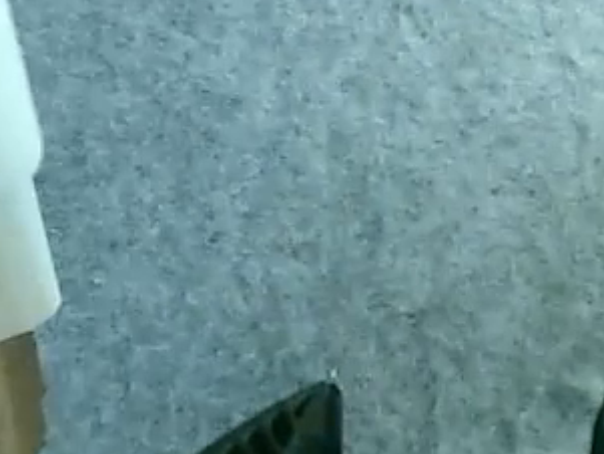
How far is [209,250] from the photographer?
207 mm

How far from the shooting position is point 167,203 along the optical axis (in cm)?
21.3

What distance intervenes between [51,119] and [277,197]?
0.06m

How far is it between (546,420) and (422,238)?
5.2 centimetres

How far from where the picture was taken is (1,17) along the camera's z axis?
106 mm

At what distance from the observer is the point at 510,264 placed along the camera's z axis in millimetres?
214

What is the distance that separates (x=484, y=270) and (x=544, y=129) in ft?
0.17

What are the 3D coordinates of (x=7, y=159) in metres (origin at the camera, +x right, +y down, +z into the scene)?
(-0.036, -0.008, 0.118)

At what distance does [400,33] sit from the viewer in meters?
0.25

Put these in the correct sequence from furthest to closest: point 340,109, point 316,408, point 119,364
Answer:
point 340,109
point 119,364
point 316,408

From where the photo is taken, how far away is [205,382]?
0.622 feet

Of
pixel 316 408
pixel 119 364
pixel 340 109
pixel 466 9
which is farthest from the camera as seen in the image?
pixel 466 9

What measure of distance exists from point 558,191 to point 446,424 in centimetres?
7.4

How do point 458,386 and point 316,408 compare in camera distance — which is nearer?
point 316,408

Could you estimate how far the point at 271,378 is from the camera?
192 mm

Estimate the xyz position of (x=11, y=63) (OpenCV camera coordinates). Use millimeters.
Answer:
(-34, -19, 111)

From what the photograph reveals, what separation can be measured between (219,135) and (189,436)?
0.08m

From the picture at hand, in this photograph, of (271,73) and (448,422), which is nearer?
(448,422)

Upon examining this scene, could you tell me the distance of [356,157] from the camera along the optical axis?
227 millimetres

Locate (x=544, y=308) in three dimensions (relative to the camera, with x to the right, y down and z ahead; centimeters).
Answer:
(5.7, 1.9, 20.8)

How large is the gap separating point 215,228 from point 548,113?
0.322 feet

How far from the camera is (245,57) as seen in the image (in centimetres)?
24.1

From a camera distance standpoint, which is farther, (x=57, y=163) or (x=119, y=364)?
(x=57, y=163)
